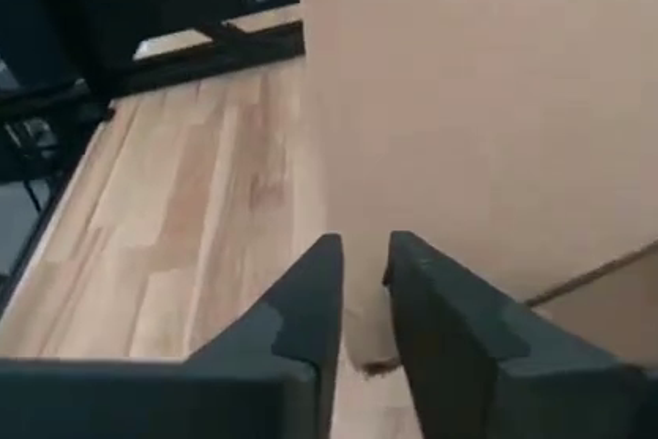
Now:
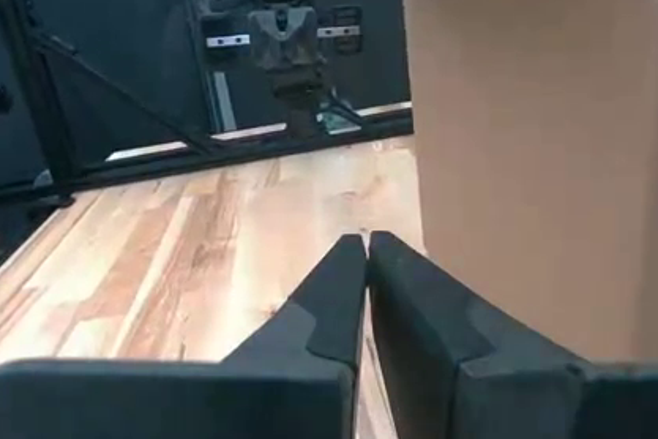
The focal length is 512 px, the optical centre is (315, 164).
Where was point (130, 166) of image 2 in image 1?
[161, 67]
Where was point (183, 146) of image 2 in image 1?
[209, 40]
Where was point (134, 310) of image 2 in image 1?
[203, 261]
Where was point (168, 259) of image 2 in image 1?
[224, 196]
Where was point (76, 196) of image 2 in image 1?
[116, 105]
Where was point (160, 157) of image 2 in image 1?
[188, 55]
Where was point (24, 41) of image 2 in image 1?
out of view
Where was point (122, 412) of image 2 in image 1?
on the gripper
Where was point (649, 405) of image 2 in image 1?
on the gripper
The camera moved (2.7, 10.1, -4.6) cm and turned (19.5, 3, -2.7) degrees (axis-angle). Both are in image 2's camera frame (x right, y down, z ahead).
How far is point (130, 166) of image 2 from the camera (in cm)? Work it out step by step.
In image 1: (161, 67)
Lens distortion: small
With the camera's turn undone = (161, 67) rotated by (-19.5, -3, 2.7) degrees = (133, 235)
Disparity in y = 235 - 166 = 69 px
Pixels from centre = 235 - 164 = 71 px
Depth = (focal length · move down - pixels from centre · move ahead) / disparity = (512 · 10.1 - 71 · (-4.6)) / 69 = (5171.2 - (-326.6)) / 69 = 5497.8 / 69 = 79.7 cm
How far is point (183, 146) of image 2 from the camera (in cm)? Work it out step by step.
In image 1: (209, 40)
Lens distortion: small
With the camera's turn undone = (209, 40) rotated by (-19.5, -3, 2.7) degrees = (185, 211)
Disparity in y = 211 - 146 = 65 px
Pixels from centre = 211 - 164 = 47 px
Depth = (focal length · move down - pixels from centre · move ahead) / disparity = (512 · 10.1 - 47 · (-4.6)) / 65 = (5171.2 - (-216.2)) / 65 = 5387.4 / 65 = 82.9 cm
